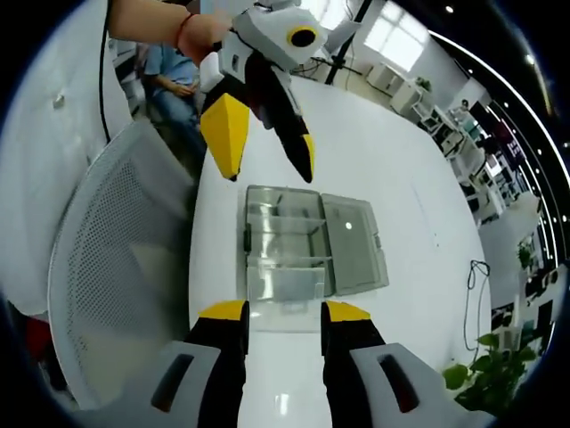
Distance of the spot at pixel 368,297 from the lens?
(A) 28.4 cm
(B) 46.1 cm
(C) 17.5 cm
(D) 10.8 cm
(A) 28.4 cm
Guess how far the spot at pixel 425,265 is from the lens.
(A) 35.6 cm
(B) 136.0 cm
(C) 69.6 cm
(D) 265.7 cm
(A) 35.6 cm
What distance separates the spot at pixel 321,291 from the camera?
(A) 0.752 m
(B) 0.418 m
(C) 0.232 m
(C) 0.232 m
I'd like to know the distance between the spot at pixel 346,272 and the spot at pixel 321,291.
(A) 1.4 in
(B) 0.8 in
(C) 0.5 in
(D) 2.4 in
(D) 2.4 in
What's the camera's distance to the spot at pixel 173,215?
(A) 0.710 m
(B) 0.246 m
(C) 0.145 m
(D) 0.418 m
(B) 0.246 m
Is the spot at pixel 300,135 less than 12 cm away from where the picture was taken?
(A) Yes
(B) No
(B) No
